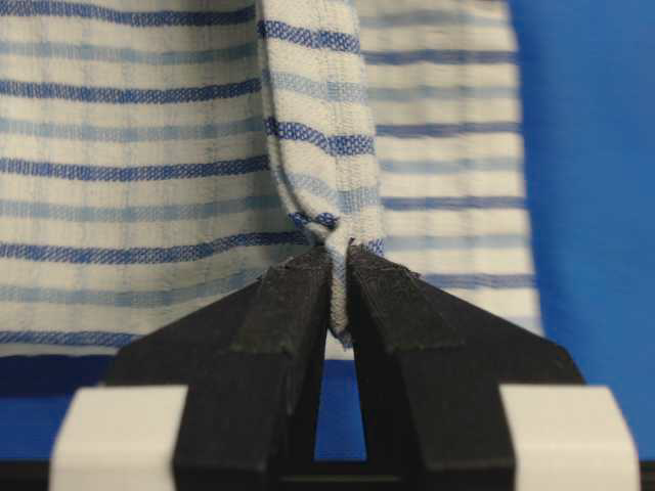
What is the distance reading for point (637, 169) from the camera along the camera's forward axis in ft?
0.825

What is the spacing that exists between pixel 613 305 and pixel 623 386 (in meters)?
0.029

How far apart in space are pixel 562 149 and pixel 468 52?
2.12 inches

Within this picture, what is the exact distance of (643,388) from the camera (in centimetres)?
22.7

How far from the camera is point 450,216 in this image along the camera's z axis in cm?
24.1

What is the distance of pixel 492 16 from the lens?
265mm

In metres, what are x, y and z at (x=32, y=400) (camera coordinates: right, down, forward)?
(-0.096, 0.054, 0.218)

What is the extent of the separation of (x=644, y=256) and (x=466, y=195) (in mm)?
69

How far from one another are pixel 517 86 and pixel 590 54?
0.035 m

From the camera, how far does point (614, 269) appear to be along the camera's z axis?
0.239 meters

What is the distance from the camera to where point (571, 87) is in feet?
0.854

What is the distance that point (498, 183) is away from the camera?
24.6 cm

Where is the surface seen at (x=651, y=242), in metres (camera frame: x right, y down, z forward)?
(0.125, 0.001, 0.242)

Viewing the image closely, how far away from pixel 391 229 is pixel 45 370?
131mm

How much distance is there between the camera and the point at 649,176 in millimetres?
251

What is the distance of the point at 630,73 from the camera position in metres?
0.263

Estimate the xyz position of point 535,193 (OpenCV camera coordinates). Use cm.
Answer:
(8.3, -1.8, 24.6)
